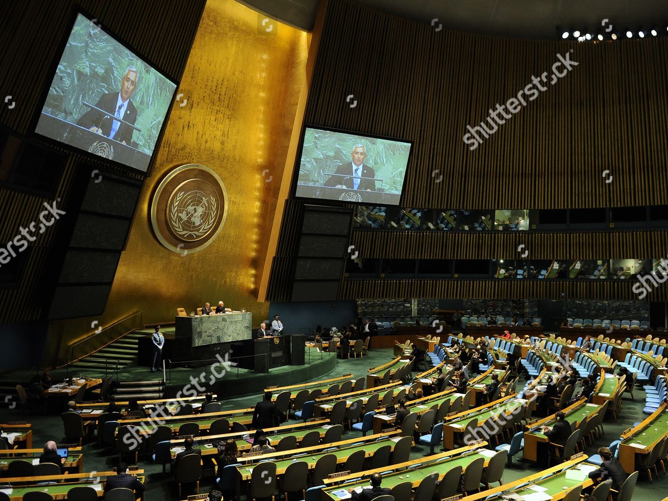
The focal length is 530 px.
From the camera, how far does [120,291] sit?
17.0m

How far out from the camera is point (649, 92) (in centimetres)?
2082

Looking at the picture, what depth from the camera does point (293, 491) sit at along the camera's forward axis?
7.11m

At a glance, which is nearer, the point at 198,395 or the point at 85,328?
the point at 198,395

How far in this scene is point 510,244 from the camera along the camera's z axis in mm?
23084

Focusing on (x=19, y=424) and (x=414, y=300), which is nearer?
(x=19, y=424)

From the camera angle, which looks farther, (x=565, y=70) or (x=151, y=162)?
(x=565, y=70)

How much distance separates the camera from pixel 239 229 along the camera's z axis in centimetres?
2014

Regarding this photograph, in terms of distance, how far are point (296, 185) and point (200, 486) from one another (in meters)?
12.1

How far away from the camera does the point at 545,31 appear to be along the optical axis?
862 inches

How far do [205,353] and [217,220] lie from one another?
6186mm

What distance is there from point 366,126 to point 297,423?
12.7 metres

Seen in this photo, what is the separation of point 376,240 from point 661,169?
1169 cm

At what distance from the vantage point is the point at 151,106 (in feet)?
45.1

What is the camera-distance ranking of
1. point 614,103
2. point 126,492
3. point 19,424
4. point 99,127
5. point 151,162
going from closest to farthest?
point 126,492
point 19,424
point 99,127
point 151,162
point 614,103

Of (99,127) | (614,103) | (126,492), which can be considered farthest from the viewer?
(614,103)

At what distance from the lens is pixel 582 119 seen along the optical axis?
2179cm

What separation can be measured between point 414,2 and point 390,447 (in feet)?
57.4

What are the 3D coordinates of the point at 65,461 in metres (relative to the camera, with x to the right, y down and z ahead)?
(-3.84, 3.02, 7.81)

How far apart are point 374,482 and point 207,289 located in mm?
14321

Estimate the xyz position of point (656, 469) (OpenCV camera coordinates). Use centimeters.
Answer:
(515, 351, 838)

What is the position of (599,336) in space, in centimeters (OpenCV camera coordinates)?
(1041, 339, 2064)

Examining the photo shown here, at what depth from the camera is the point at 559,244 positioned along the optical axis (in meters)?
22.7
